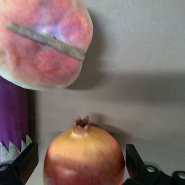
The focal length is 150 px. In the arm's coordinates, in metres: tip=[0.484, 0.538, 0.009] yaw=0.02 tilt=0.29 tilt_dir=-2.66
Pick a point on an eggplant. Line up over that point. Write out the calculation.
Eggplant: at (5, 104)
Spot straight below the gripper: (86, 140)
Error right in the image: about -0.077 m
Error up in the image: about 0.050 m
Image right, in the arm's axes = (cos(yaw), sin(yaw)) = (cos(0.02), sin(0.02)) = (1.000, 0.020)
Image up, in the arm's axes = (-sin(yaw), cos(yaw)) = (-0.020, 1.000)
Move = error right * image right + error up * image up = -0.077 * (1.000, 0.020) + 0.050 * (-0.020, 1.000) = (-0.078, 0.048) m
Target = tip + move = (0.484, 0.538) + (-0.078, 0.048) = (0.406, 0.586) m
Length of the move = sqrt((-0.078)^2 + 0.048^2) = 0.092 m
Already lined up (within 0.02 m)? 0.092 >= 0.02, so no
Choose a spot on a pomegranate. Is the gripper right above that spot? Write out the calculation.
Pomegranate: at (83, 158)
Spot straight below the gripper: (86, 140)
Error right in the image: about 0.015 m (measured in the arm's xy plane; from this camera angle, the point appears left of the landing spot)
Error up in the image: about 0.022 m (measured in the arm's xy plane; from this camera angle, the point appears below the landing spot)
Image right, in the arm's axes = (cos(yaw), sin(yaw)) = (cos(0.02), sin(0.02)) = (1.000, 0.020)
Image up, in the arm's axes = (-sin(yaw), cos(yaw)) = (-0.020, 1.000)
Move = error right * image right + error up * image up = 0.015 * (1.000, 0.020) + 0.022 * (-0.020, 1.000) = (0.015, 0.022) m
Target = tip + move = (0.484, 0.538) + (0.015, 0.022) = (0.499, 0.560) m
Length of the move = sqrt(0.015^2 + 0.022^2) = 0.027 m
Lined up (within 0.02 m)? 0.027 >= 0.02, so no
